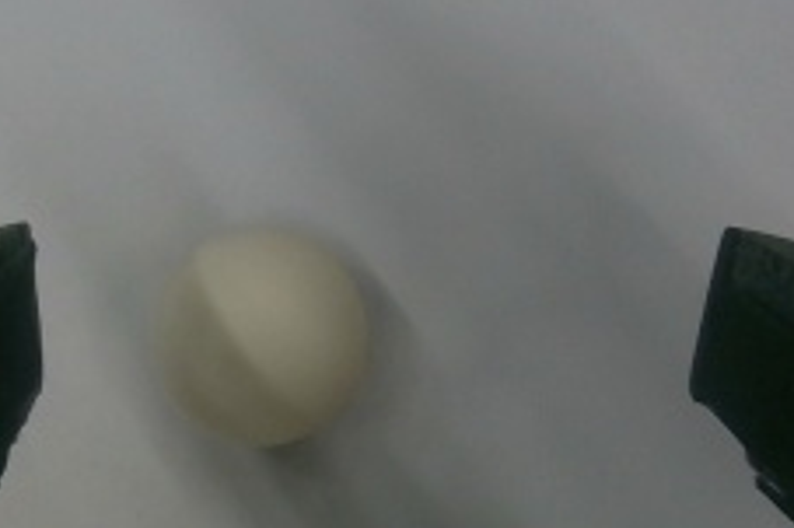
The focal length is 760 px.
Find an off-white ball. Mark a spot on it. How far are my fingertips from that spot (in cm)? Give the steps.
Where the fingertips would meet: pixel (349, 267), depth ≈ 11.2 cm
Off-white ball: pixel (260, 330), depth ≈ 12.5 cm
Forward = object depth - fingertip depth = 12.5 - 11.2 = 1.3 cm
Right of the fingertips ≈ -1.3 cm
Down from the fingertips ≈ 1.1 cm
Straight-line distance = √(forward² + right² + down²) = √(1.3² + (-1.3)² + 1.1²) = 2.1 cm
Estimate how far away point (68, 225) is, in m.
0.17
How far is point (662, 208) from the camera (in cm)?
17.0
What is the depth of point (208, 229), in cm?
16.8
